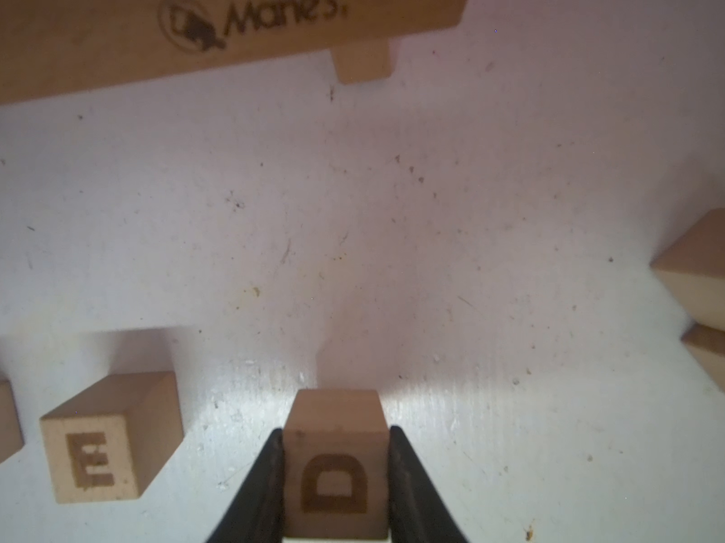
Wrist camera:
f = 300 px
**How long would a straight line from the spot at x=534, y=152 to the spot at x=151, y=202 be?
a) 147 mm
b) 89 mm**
a

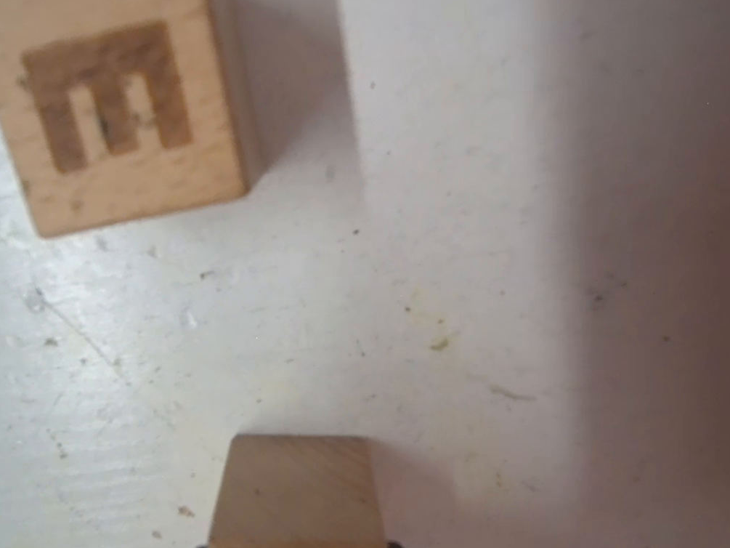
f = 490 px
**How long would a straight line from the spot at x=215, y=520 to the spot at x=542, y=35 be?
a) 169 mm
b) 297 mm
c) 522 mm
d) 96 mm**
d

